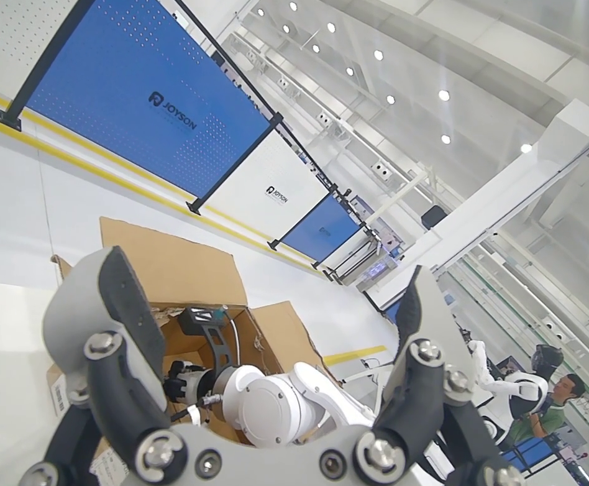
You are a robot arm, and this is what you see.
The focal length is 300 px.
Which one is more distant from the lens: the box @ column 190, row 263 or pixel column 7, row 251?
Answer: Pixel column 7, row 251.
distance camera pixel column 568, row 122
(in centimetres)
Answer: 561.2 cm.
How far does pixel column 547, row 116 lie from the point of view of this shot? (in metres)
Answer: 6.742 m.
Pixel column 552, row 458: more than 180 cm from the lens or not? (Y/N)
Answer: Y.
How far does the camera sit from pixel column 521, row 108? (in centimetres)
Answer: 714.4 cm.
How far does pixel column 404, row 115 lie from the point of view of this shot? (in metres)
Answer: 8.787 m.
